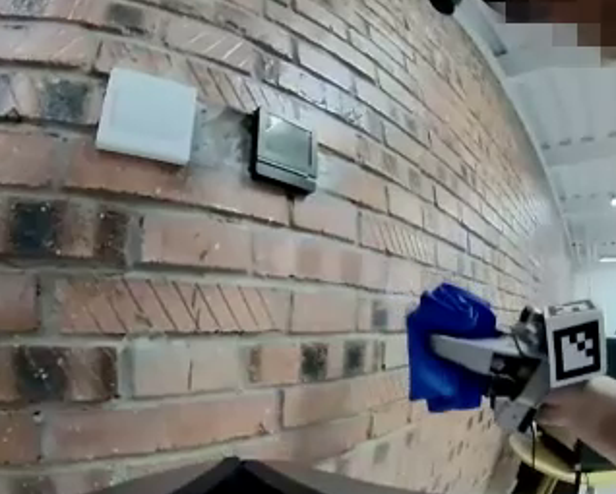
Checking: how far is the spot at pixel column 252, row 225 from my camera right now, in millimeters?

317 mm

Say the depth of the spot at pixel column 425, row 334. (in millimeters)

329 mm

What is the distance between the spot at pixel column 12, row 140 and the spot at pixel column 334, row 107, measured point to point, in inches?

16 in

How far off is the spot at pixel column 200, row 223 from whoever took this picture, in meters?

0.28 m

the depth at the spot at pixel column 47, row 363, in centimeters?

16 cm

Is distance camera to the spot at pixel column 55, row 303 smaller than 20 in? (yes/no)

Yes

